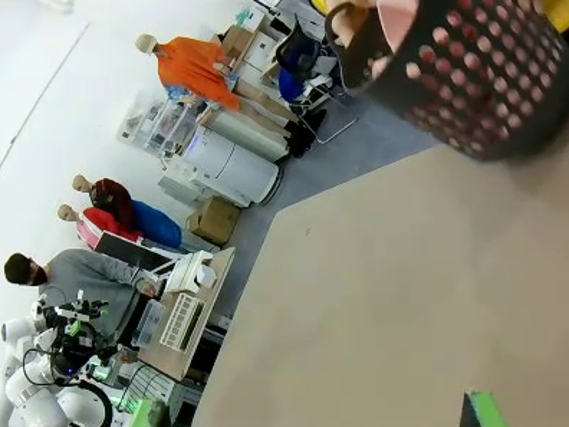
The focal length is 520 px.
point-to-point distance point [374, 311]–the basket located at [482, 51]: 0.40 m.
depth order point [252, 170] vs the basket located at [482, 51] - farther: Point [252, 170].
depth reading for point [188, 127]: 4.76 m.
Distance (point [188, 127], point [283, 171]): 0.98 m.
point [283, 171] observed depth: 4.73 m.
camera range to point [13, 222]: 4.14 m.
camera depth of point [374, 311]: 0.74 m.
